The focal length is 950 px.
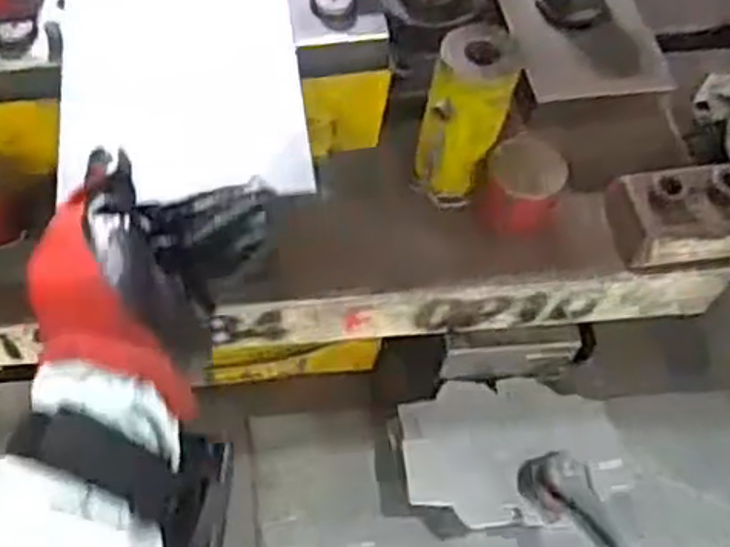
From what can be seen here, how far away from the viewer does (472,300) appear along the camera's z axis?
541 millimetres

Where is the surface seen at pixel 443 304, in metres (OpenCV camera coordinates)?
(0.039, 0.017, 0.537)

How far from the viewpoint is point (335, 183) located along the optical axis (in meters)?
0.545

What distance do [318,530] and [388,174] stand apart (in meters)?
0.217

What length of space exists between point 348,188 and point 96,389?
0.241 metres

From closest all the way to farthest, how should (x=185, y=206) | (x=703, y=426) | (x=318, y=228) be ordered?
(x=185, y=206) → (x=318, y=228) → (x=703, y=426)

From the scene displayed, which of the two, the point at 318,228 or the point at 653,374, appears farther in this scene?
the point at 653,374

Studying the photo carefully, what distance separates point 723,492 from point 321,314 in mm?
276

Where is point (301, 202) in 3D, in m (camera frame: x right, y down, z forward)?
(-0.038, -0.040, 0.540)

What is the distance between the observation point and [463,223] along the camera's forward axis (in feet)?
1.757

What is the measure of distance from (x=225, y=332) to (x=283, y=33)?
166mm

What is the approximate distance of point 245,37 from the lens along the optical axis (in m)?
0.496

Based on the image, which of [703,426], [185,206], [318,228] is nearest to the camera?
[185,206]

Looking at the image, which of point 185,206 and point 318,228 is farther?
point 318,228

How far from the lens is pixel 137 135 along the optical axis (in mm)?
451

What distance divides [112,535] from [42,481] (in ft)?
0.102

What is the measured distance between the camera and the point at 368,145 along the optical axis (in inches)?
22.22

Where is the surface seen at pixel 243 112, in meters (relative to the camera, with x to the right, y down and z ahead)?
(-0.061, -0.079, 0.466)

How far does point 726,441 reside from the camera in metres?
0.651

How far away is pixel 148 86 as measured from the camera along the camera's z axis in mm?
471

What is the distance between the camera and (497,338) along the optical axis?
0.570m

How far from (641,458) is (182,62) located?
372 millimetres

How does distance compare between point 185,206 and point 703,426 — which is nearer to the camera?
point 185,206
